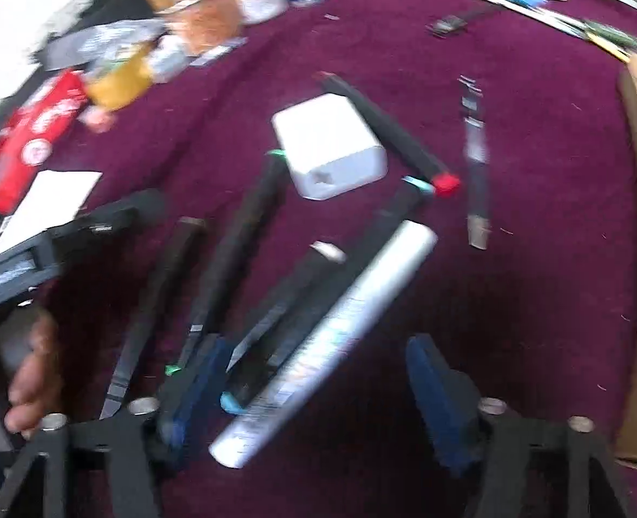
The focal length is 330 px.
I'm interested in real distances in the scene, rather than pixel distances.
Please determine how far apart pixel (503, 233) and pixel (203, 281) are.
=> approx. 0.15 metres
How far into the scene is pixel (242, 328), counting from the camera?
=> approx. 0.14 metres
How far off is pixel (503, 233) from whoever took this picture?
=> approx. 0.15 metres
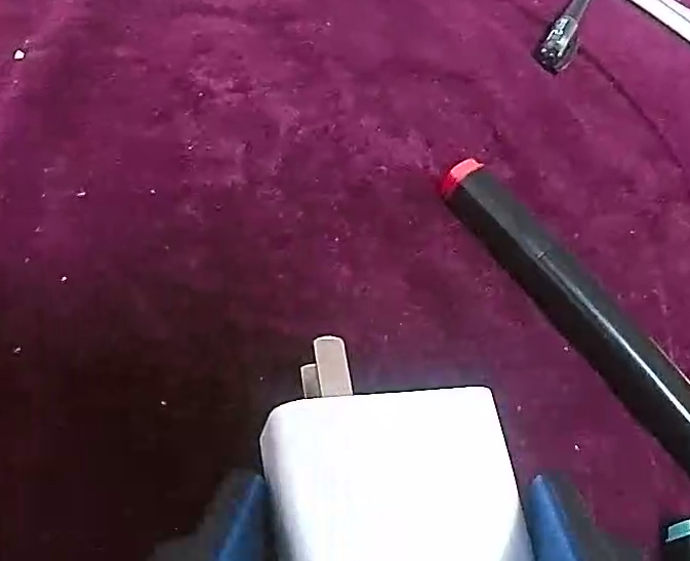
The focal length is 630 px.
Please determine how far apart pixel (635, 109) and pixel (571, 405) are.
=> approx. 0.16 metres
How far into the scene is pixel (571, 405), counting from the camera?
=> approx. 0.16 metres
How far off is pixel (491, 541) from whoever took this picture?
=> approx. 0.10 metres
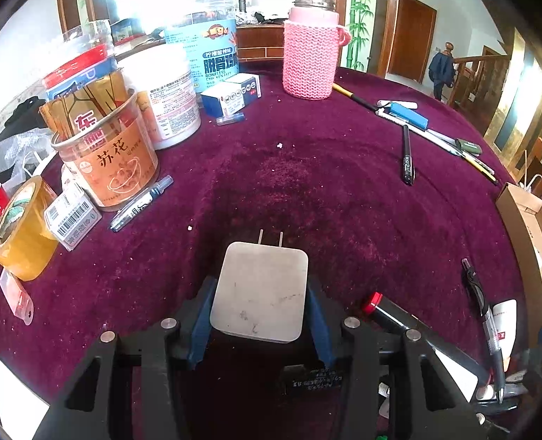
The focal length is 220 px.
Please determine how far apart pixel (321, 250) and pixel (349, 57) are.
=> approx. 1.21 metres
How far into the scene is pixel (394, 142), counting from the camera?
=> approx. 0.23 metres
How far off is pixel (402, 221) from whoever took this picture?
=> approx. 0.16 metres
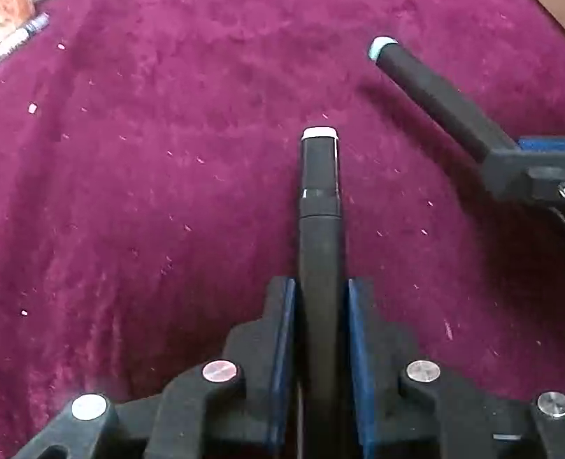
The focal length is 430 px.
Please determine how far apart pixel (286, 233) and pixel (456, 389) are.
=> approx. 0.10 metres
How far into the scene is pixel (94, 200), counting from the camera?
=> approx. 0.18 metres
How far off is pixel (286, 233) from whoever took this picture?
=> approx. 0.17 metres
